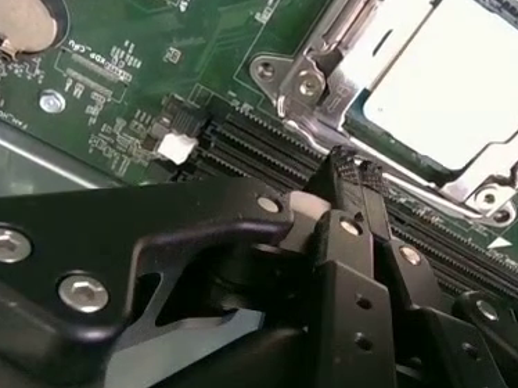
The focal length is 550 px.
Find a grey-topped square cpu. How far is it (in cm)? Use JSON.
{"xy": [459, 68], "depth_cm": 15.2}
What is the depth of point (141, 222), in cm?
8.7
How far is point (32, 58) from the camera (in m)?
0.164
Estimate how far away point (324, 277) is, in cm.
9.6
